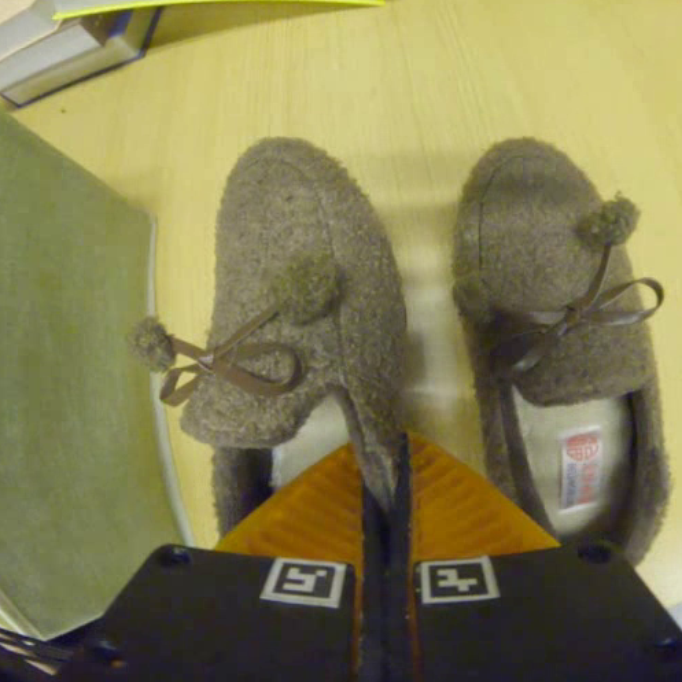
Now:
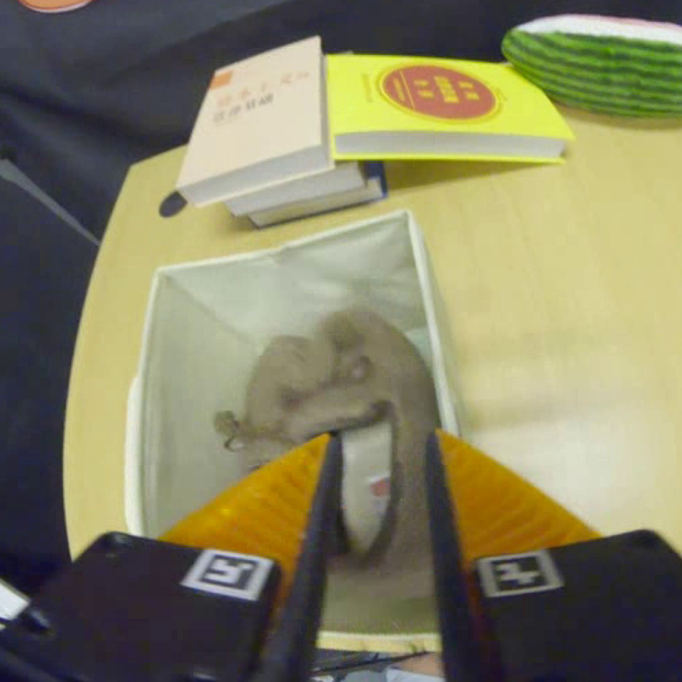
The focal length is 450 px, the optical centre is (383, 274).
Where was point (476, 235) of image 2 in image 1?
[223, 99]
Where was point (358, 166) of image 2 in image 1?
[85, 22]
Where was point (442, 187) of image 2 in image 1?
[209, 39]
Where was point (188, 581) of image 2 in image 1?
on the gripper
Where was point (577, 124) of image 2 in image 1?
out of view
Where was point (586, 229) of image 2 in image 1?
[380, 92]
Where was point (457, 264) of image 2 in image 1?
[186, 138]
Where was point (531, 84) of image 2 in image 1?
out of view
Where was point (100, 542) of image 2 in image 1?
on the gripper
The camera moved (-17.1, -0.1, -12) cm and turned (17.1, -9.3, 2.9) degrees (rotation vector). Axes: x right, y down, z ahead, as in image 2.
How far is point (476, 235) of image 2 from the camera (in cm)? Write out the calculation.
In image 1: (223, 99)
Lens distortion: too large to triangulate
Estimated depth ~ 46.7 cm
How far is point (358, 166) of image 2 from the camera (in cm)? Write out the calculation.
In image 1: (85, 22)
Lens distortion: too large to triangulate
Estimated depth ~ 46.0 cm
